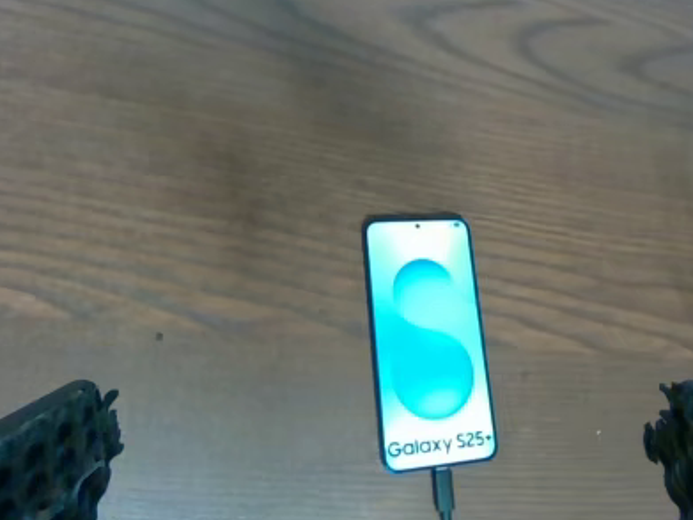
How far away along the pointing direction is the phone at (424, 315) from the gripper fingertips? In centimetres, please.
around 23.6cm
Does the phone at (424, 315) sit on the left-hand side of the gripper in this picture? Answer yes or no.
no
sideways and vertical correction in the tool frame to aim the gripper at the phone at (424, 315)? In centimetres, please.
2.9cm to the right; 15.3cm down
